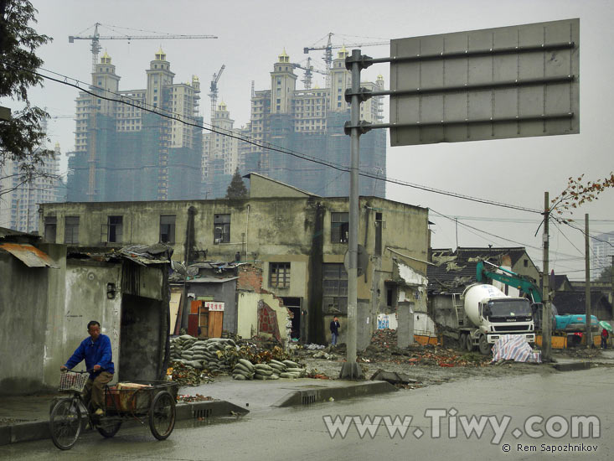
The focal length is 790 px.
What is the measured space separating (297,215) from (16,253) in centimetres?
4013

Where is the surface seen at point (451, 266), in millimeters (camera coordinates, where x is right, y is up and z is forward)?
(11836, -2908, 64875)

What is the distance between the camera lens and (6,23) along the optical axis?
2964cm

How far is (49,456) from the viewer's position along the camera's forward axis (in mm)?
10102

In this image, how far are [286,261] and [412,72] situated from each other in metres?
35.4

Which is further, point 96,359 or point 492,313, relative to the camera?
point 492,313

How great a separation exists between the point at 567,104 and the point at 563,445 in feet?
31.2

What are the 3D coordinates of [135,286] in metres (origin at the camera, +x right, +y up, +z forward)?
(-3.74, -1.21, 17.30)

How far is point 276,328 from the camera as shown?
146 ft

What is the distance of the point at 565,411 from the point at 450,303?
1702 inches

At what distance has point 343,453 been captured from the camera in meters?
10.3

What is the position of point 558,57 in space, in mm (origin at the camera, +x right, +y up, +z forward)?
(5789, 3985, 18297)

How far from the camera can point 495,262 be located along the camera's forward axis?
231 feet

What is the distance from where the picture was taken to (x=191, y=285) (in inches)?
1608

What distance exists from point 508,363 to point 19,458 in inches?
1123

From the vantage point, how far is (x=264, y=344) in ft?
119

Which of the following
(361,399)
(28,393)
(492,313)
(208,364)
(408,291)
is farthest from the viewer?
(408,291)

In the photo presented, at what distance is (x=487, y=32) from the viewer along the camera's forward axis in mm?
18797

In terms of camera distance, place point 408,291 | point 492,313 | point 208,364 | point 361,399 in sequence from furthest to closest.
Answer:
1. point 408,291
2. point 492,313
3. point 208,364
4. point 361,399

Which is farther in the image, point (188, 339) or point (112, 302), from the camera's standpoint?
point (188, 339)

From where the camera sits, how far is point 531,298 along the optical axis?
48750 millimetres

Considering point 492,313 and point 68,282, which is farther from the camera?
point 492,313

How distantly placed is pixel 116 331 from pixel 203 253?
3915 centimetres
